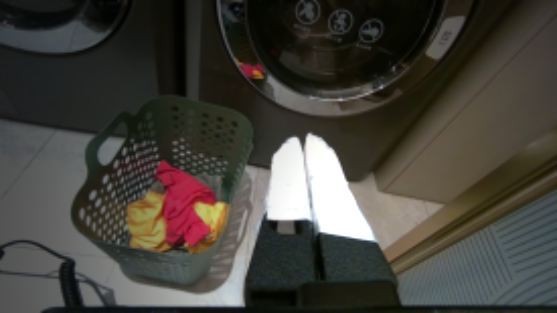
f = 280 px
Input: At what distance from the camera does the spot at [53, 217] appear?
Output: Around 29.5 inches.
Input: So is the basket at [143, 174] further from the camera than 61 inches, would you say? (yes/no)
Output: No.
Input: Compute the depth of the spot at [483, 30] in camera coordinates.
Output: Around 25.2 inches.
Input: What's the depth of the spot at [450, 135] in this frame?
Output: Around 31.9 inches.
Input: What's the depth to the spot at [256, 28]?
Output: Around 24.5 inches.
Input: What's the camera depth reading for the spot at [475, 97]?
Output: Around 27.9 inches.
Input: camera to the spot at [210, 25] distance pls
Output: Around 24.9 inches.
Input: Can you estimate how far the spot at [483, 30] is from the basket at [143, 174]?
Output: Around 35.2 inches.
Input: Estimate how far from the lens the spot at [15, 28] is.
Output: Around 24.8 inches.
